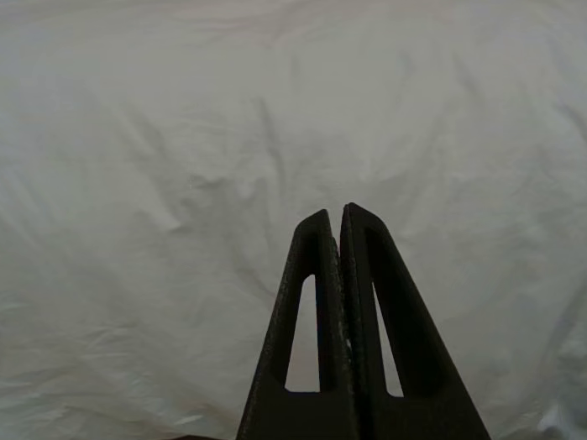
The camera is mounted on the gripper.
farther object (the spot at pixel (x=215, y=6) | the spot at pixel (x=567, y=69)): The spot at pixel (x=215, y=6)
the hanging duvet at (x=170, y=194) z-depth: 488 mm
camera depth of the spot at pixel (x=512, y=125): 483 mm
